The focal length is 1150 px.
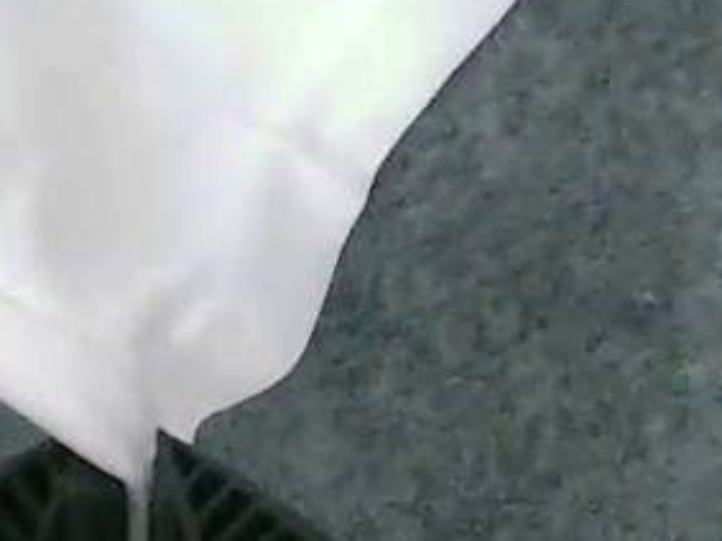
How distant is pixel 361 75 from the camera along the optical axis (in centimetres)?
18.5

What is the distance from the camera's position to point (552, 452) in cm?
24.3

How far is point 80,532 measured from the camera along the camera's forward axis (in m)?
0.115

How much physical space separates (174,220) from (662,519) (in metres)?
0.138

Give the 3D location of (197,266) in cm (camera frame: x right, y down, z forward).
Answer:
(-2.6, -0.1, 18.1)

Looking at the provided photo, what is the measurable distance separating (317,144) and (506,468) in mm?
89

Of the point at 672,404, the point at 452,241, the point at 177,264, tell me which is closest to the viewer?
the point at 177,264

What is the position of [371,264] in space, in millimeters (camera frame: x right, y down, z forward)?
(2, -1, 211)

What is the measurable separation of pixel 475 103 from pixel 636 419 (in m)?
0.081

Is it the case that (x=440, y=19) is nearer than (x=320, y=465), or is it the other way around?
(x=440, y=19)

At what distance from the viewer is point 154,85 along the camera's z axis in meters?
0.174

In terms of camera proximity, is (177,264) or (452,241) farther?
(452,241)

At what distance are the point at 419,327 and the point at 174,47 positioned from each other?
2.97 inches

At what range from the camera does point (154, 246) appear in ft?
0.583

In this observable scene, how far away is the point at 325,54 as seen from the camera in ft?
0.597

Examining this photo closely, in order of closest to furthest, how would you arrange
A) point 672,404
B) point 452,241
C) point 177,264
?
1. point 177,264
2. point 452,241
3. point 672,404

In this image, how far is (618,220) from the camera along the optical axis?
22.9 centimetres

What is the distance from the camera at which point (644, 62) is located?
8.63 inches

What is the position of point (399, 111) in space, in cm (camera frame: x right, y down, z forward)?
(0.6, -2.6, 19.1)

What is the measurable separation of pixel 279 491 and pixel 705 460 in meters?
0.097

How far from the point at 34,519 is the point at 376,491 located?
0.122 metres

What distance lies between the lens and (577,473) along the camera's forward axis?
0.810 ft
